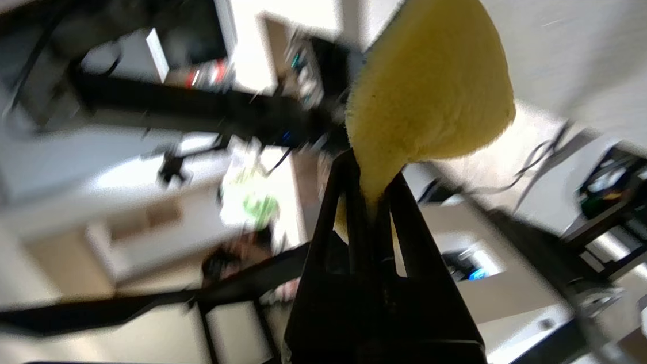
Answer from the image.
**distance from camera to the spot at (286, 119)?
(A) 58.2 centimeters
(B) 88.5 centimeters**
A

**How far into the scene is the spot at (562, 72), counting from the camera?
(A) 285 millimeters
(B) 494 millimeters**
A

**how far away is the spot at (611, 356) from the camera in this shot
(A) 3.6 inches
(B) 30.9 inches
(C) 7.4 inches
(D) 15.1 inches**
D

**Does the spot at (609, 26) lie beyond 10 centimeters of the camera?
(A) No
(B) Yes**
B

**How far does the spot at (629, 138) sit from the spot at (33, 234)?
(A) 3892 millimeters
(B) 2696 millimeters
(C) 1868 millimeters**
A

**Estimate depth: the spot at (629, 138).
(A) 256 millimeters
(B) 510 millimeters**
A

